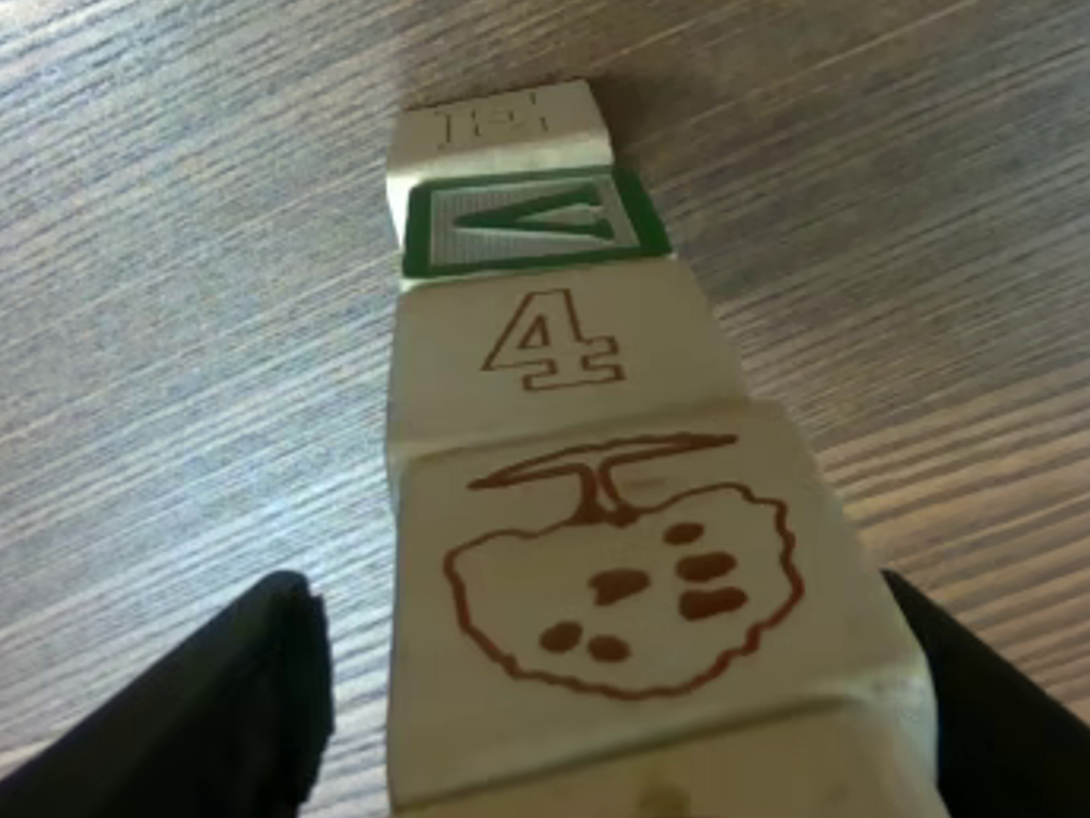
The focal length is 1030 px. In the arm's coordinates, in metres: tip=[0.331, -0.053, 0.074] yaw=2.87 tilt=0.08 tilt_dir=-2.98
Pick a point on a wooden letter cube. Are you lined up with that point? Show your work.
Wooden letter cube: pixel (641, 588)
Spot straight below the gripper: (548, 249)
Error right in the picture ≈ 0.003 m
Error up in the picture ≈ 0.019 m (measured parallel to the ground, though from here the point appears below the landing spot)
Picture right, in the arm's axes = (cos(yaw), sin(yaw)) = (cos(2.87), sin(2.87)) = (-0.963, 0.268)
Picture up, in the arm's axes = (-sin(yaw), cos(yaw)) = (-0.268, -0.963)
Move = error right × picture right + error up × picture up = 0.003 × (-0.963, 0.268) + 0.019 × (-0.268, -0.963) = (-0.008, -0.017) m
Goal = tip + move = (0.331, -0.053) + (-0.008, -0.017) = (0.323, -0.070) m
Distance to move = √((-0.008)² + (-0.017)²) = 0.019 m
Lined up (within 0.02 m)? 0.019 < 0.02, so yes
